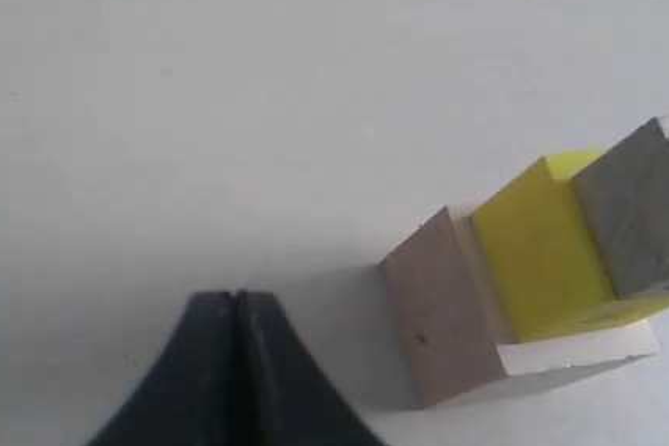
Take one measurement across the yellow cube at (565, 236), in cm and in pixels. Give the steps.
Actual size ~ 7.5 cm
Edges: (533, 165), (606, 327)
Size in pixels = sqrt((606 - 533)**2 + (327 - 165)**2) = 178 px
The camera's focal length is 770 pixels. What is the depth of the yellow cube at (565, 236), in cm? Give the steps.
Distance = focal length * actual size / size in pixels = 770 * 7.5 / 178 = 32.4 cm
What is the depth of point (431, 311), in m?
0.378
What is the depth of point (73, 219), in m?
0.396
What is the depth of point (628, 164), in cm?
27.5
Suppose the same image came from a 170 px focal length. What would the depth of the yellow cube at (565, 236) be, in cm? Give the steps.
Distance = focal length * actual size / size in pixels = 170 * 7.5 / 178 = 7.2 cm
